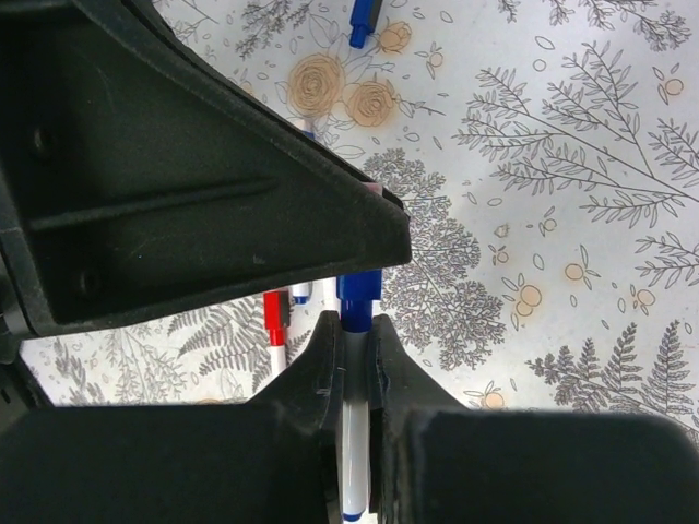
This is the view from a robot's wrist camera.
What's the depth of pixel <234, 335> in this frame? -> 318 mm
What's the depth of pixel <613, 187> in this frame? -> 226 mm
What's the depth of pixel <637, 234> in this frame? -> 222 mm
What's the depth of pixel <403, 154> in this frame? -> 270 mm
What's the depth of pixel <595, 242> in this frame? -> 229 mm
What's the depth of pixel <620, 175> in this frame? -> 225 mm
